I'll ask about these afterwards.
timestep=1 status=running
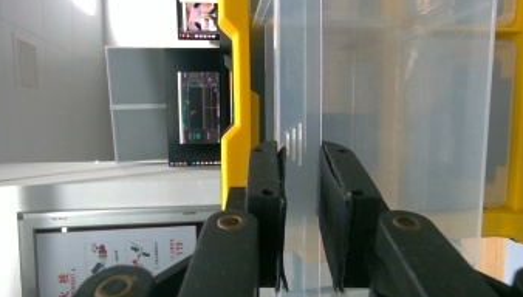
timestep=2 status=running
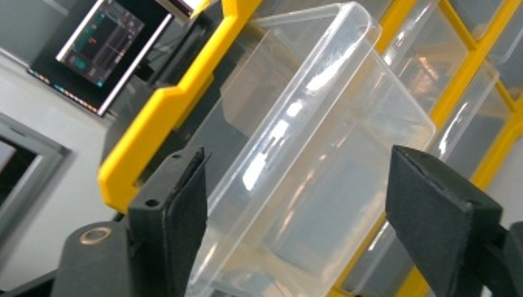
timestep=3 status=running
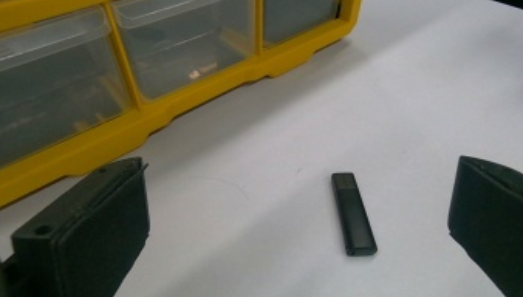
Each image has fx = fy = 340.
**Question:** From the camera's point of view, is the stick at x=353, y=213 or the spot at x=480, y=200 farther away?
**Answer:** The stick at x=353, y=213.

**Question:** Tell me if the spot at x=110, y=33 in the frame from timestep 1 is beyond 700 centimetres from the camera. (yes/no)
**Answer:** No.

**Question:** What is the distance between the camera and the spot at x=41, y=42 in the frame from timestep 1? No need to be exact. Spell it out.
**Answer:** Two hundred seventy-two centimetres.

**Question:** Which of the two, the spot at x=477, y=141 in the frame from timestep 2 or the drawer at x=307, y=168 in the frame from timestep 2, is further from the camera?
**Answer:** The spot at x=477, y=141 in the frame from timestep 2.

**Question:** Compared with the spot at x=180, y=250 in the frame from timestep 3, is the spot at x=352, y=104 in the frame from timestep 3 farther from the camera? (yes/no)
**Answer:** Yes.

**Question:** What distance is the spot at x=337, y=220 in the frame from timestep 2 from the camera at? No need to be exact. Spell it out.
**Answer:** Fifteen centimetres.

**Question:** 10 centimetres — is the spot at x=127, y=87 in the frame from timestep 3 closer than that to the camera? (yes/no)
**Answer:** No.

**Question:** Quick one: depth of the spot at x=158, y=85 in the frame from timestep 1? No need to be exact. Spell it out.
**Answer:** One hundred ninety centimetres.

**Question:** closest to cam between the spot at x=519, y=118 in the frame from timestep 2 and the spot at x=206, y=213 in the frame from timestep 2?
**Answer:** The spot at x=206, y=213 in the frame from timestep 2.

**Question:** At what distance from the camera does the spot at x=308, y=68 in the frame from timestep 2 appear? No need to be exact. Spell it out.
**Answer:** Eleven centimetres.

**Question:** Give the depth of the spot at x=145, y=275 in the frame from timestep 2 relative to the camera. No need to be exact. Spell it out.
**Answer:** Seven centimetres.

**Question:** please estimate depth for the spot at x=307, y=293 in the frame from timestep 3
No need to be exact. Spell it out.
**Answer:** Nineteen centimetres.

